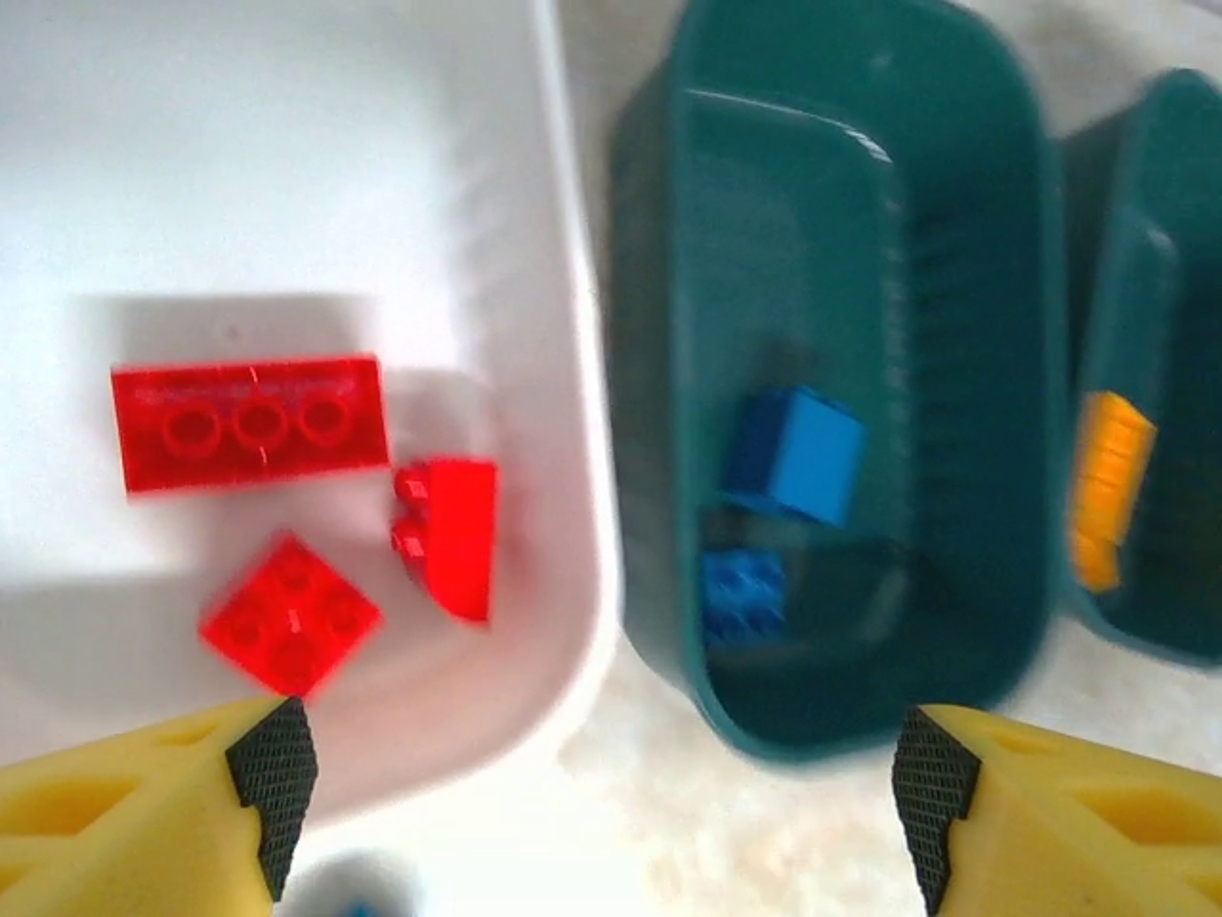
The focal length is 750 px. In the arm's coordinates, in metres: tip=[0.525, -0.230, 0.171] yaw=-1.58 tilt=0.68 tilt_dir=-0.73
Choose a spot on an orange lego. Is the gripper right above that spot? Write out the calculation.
Orange lego: pixel (1108, 478)
Where the gripper would land: (368, 595)
Error right in the picture ≈ 0.334 m
Error up in the picture ≈ 0.040 m
Picture right, in the arm's axes = (cos(yaw), sin(yaw)) = (cos(-1.58), sin(-1.58)) = (-0.009, -1.000)
Picture up, in the arm's axes = (-sin(yaw), cos(yaw)) = (1.000, -0.009)
Move = error right · picture right + error up · picture up = 0.334 · (-0.009, -1.000) + 0.040 · (1.000, -0.009) = (0.037, -0.334) m
Target = tip + move = (0.525, -0.230) + (0.037, -0.334) = (0.562, -0.564) m
Distance to move = √(0.037² + (-0.334)²) = 0.336 m
Lined up (within 0.02 m)? 0.336 ≥ 0.02, so no
